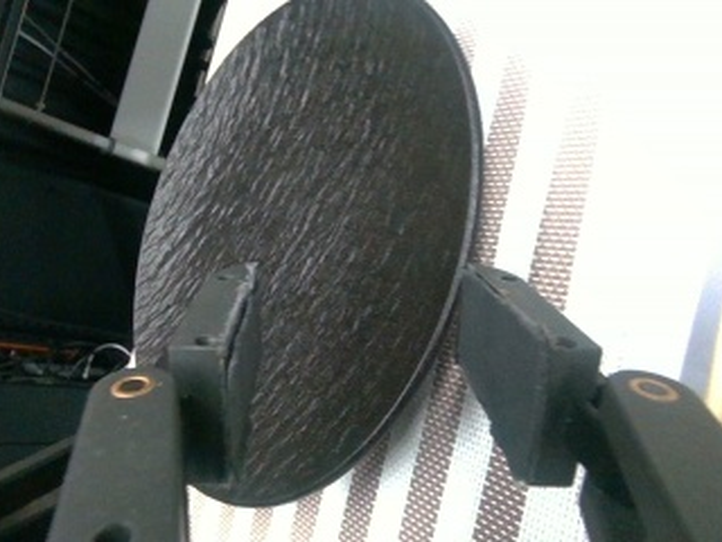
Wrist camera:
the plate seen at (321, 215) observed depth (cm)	19.2
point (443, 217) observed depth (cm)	13.9
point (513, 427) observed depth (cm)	8.3
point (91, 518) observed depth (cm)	4.4
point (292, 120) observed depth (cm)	21.9
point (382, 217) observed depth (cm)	16.7
